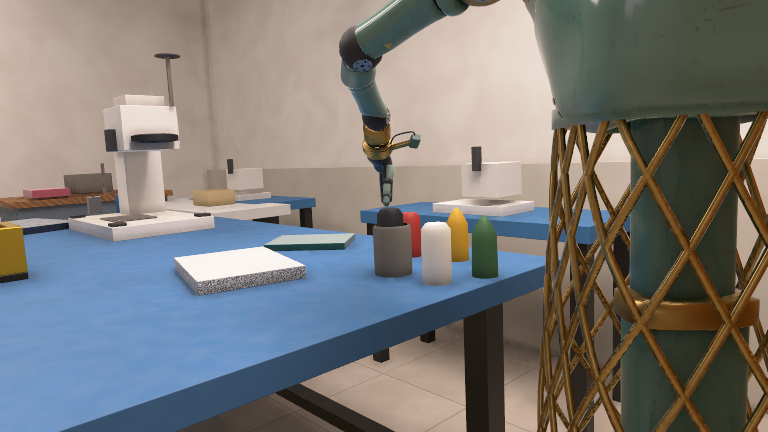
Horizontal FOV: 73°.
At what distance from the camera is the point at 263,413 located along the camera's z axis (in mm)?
2132

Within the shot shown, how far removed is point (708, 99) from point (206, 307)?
2.742 ft

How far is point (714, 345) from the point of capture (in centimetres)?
50.3

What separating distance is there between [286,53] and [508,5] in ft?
6.686

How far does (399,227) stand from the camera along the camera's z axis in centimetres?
111.8

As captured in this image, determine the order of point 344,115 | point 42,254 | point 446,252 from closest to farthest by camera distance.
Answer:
point 446,252, point 42,254, point 344,115

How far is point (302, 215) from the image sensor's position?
3457 millimetres

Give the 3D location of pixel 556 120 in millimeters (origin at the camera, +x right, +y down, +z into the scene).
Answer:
(216, -120, 656)

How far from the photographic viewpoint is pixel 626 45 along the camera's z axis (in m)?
0.469

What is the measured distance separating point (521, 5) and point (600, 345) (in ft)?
5.536

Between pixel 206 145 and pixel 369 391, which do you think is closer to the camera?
pixel 369 391

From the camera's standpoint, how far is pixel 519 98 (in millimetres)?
2684

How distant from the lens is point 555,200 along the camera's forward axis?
26.17 inches

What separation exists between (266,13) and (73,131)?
187.6 cm

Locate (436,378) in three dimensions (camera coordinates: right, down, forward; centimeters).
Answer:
(23.9, 74.1, 238.9)

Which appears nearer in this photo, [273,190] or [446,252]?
[446,252]

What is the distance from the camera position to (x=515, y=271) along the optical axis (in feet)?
3.728

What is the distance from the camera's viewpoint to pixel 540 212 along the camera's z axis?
2.147 meters

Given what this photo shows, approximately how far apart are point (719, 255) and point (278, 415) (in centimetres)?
190.3

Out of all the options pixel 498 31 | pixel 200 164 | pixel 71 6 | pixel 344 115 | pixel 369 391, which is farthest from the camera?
pixel 200 164

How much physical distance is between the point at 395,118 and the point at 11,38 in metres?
3.100

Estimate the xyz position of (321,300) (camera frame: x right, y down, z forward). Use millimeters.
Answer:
(-116, 157, 975)
